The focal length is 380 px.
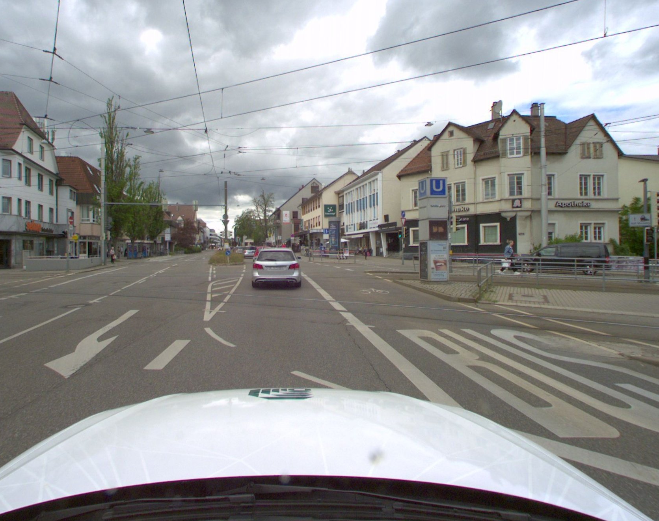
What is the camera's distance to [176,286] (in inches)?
580

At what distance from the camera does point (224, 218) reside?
36726 mm

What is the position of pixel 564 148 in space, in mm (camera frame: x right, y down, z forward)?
(18613, -8985, 33761)

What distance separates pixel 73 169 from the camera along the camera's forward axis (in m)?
46.4

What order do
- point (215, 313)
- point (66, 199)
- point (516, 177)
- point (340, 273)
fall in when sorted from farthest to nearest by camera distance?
point (66, 199) > point (516, 177) > point (340, 273) > point (215, 313)

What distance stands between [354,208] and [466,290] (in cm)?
4384

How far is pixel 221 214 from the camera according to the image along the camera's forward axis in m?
36.2

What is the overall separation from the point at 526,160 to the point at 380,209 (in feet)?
55.0

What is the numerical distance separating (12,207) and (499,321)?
34559 millimetres

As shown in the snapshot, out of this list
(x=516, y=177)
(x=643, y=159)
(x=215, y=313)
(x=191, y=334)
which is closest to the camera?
(x=191, y=334)

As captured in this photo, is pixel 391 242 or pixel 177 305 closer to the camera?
pixel 177 305

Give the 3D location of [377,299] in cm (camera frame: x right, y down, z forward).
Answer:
(129, 111, 1159)

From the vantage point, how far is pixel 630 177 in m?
43.8

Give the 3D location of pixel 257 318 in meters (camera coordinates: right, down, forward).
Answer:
(-1.64, 1.24, 8.29)

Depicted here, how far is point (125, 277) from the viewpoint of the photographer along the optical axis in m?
19.8

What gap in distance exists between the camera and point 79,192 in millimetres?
45043

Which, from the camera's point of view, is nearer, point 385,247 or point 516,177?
point 516,177

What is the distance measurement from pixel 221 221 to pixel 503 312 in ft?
102

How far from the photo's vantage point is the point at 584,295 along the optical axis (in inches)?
492

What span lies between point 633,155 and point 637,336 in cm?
4540

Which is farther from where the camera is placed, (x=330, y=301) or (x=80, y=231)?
(x=80, y=231)

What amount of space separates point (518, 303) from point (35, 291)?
16.6 metres

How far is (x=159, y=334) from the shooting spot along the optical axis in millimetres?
6518
